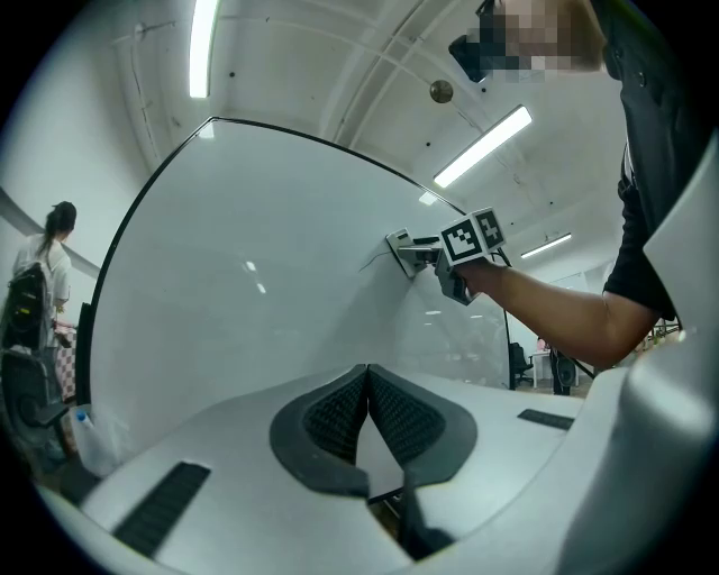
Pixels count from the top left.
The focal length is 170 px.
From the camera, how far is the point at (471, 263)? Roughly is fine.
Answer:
26 centimetres
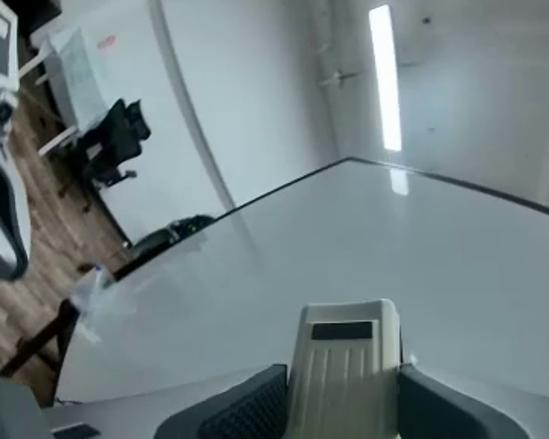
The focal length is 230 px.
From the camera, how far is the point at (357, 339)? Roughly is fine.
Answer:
9 centimetres
